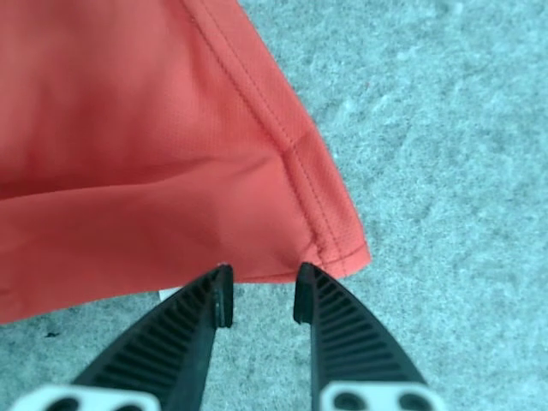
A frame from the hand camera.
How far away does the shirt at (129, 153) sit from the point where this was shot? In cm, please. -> 14.2 cm
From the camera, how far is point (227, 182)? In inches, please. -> 5.4 in
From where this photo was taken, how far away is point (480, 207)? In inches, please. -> 6.0 in
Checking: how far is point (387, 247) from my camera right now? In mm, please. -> 156 mm
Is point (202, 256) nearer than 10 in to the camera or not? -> yes
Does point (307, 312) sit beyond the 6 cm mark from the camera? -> yes
